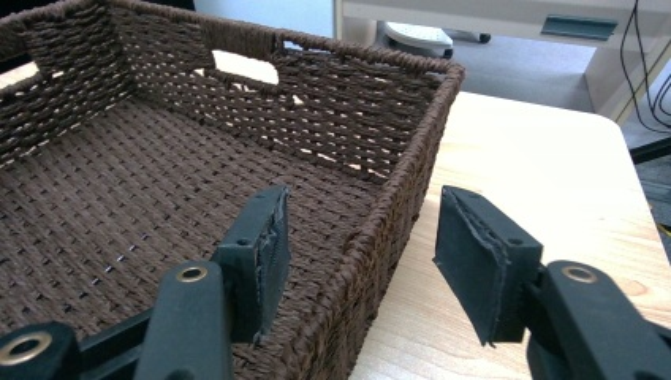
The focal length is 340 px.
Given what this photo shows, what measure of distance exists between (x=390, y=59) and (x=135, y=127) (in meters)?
0.283

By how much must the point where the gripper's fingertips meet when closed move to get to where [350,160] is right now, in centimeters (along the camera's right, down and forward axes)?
(0.6, -3.5, 19.4)

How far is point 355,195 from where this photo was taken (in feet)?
0.974

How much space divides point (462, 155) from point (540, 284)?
29.4 centimetres

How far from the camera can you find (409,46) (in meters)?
1.874

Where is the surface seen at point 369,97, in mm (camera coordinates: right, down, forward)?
(27, -72, 264)

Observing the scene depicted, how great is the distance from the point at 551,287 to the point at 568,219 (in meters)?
0.270

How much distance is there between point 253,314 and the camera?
76mm

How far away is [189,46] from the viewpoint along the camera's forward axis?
0.325 meters

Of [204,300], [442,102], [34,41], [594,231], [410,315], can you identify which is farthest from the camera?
[34,41]

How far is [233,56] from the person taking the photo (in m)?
0.522

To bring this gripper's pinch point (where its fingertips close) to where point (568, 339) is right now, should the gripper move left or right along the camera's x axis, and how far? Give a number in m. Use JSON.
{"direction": "right", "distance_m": 0.030}

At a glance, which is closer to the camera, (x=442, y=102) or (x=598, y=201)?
(x=442, y=102)

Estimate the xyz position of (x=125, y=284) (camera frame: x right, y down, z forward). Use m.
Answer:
(-0.145, 0.065, 0.238)

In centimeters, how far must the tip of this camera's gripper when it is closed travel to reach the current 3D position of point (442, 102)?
11.2

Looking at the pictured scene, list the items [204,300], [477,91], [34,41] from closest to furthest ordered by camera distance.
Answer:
[204,300]
[34,41]
[477,91]

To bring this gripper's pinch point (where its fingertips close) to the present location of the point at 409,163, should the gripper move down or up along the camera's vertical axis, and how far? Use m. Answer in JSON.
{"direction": "up", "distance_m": 0.021}

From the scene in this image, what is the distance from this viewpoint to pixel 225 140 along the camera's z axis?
353 mm

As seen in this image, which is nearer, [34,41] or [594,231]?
[594,231]

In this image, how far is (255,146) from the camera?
0.344 meters

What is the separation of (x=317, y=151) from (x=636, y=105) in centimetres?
149.4

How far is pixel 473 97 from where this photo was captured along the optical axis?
42.7 cm

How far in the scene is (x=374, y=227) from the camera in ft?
0.427

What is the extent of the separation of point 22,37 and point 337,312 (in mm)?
381

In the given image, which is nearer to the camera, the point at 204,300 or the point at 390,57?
the point at 204,300

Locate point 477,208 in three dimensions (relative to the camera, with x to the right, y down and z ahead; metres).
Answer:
(0.037, 0.004, 0.089)

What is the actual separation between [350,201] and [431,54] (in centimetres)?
178.7
